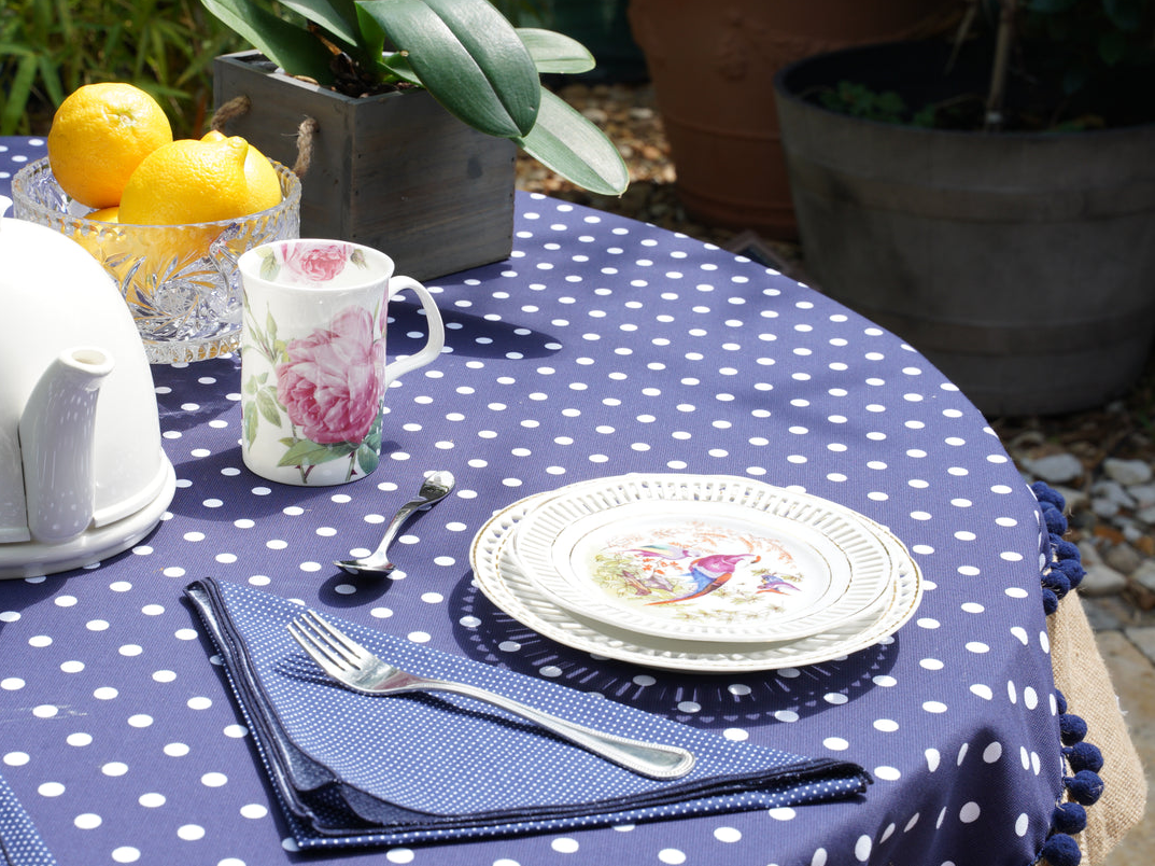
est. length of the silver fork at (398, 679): 18.6 cm
